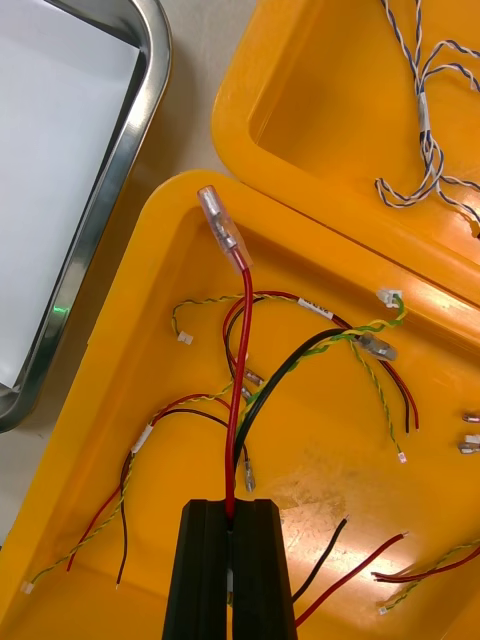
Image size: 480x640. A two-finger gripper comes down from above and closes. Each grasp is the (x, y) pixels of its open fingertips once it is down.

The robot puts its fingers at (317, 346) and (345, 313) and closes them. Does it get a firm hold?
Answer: No

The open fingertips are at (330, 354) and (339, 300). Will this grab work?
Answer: Yes

